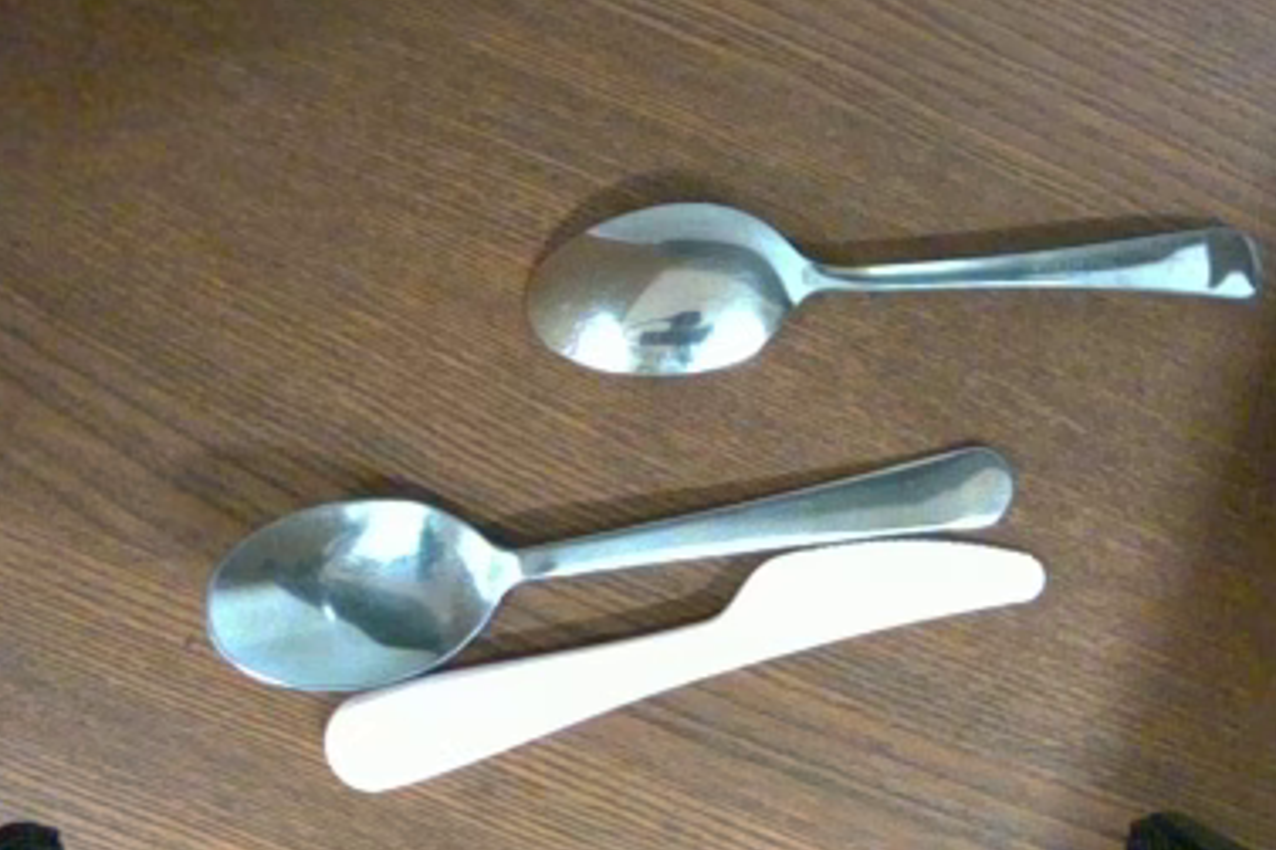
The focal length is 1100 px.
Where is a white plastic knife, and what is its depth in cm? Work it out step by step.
Pixel: (668, 658)
Edge pixels: (326, 751), (1004, 549)
Apparent span = √((1004 - 326)² + (751 - 549)²) = 707 px
True span ≈ 16.9 cm
Depth = focal length · true span / apparent span = 1100 · 16.9 / 707 = 26.3 cm
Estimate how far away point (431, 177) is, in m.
0.273
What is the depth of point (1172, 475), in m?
0.280
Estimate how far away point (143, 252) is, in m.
0.264
